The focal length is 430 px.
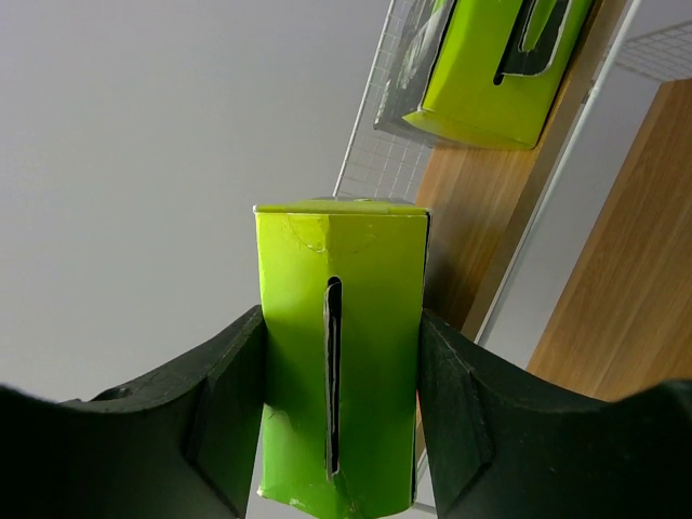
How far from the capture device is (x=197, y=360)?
0.094 m

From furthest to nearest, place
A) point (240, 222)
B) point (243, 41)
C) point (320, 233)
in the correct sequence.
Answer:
point (240, 222), point (243, 41), point (320, 233)

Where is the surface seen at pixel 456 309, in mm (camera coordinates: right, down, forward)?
(57, 26, 215)

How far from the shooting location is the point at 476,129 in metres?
0.179

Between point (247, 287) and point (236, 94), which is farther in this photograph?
point (247, 287)

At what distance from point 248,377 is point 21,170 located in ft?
1.481

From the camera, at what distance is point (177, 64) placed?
390 millimetres

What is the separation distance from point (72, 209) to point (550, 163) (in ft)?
1.428

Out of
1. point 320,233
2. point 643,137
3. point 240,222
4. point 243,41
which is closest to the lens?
point 320,233

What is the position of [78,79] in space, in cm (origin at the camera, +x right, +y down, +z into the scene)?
(-24.7, -16.6, 39.2)

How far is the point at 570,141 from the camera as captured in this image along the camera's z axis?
0.177 meters

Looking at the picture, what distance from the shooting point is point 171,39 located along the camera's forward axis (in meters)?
0.384

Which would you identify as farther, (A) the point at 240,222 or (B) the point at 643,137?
(A) the point at 240,222

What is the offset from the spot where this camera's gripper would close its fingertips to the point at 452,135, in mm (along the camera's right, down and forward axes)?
(56, -79, 59)

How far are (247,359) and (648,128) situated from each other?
390mm

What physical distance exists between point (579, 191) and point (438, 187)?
6.05 inches

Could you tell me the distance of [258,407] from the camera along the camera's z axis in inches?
3.90

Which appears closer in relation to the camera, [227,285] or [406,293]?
[406,293]

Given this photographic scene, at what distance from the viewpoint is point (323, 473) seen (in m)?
0.119

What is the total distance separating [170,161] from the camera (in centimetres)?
41.4

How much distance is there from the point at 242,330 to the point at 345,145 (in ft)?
1.096

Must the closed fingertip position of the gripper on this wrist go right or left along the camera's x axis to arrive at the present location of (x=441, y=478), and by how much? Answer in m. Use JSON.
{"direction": "right", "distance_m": 0.020}

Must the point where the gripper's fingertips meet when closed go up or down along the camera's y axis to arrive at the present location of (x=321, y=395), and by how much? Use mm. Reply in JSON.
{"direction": "down", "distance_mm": 19}

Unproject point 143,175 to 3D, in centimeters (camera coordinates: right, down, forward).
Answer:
(-19.8, -8.1, 41.7)

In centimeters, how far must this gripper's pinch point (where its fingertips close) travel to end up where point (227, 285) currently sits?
33.0

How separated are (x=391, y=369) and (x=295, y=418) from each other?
30 millimetres

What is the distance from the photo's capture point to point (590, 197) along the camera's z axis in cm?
37.6
